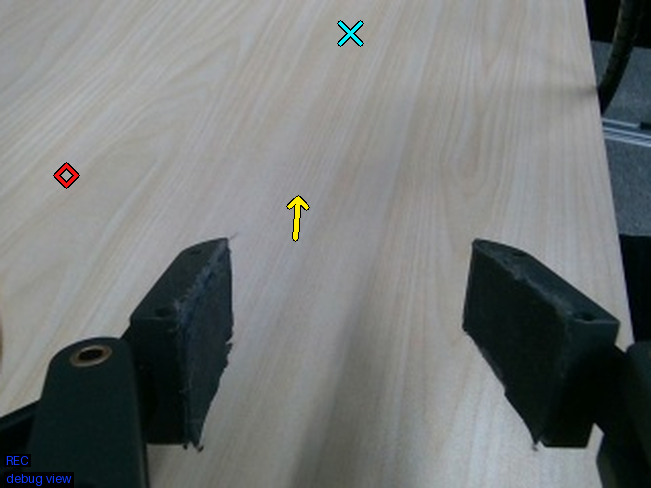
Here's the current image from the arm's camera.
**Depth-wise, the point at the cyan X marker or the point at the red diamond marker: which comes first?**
the point at the red diamond marker

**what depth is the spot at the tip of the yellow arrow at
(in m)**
0.217 meters

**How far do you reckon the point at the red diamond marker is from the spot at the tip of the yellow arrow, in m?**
0.121 meters

